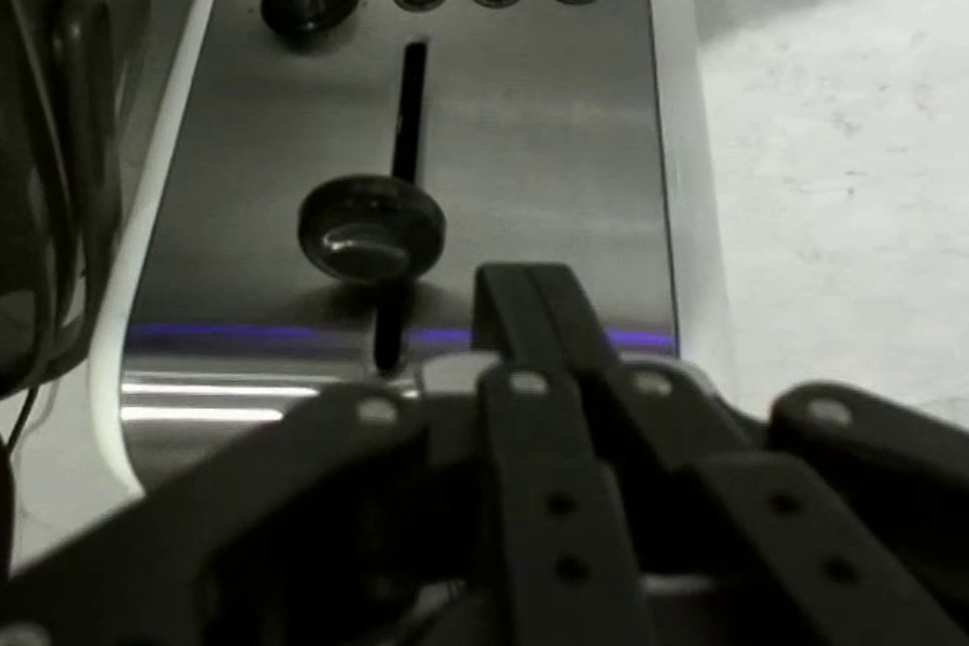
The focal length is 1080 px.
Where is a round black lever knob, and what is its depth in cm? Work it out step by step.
Location: (372, 226)
Edge pixels: (298, 230), (444, 230)
Span in pixels = 444 - 298 = 146 px
Real span ≈ 3.2 cm
Depth = focal length × real span / span in pixels = 1080 × 3.2 / 146 = 23.7 cm
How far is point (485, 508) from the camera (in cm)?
10.3
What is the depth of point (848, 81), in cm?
39.3
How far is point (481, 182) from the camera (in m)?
0.274
